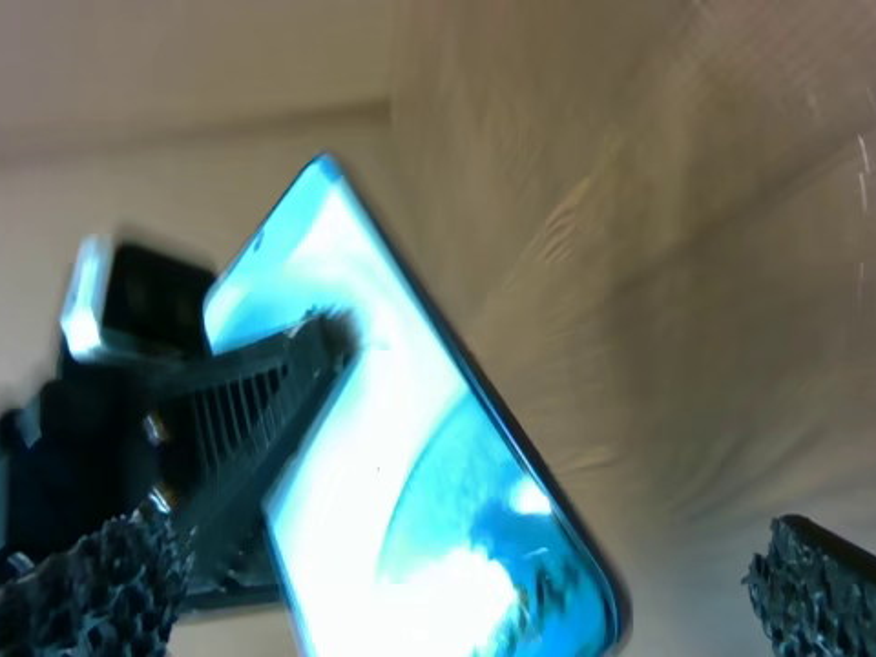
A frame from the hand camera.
Q: Could you tell me the side and height adjustment to line the gripper up with the phone at (440, 559)?
A: Left 9 mm / down 26 mm.
Q: Forward distance along the gripper's axis, fingertips to the phone at (440, 559)?
A: 21 mm.
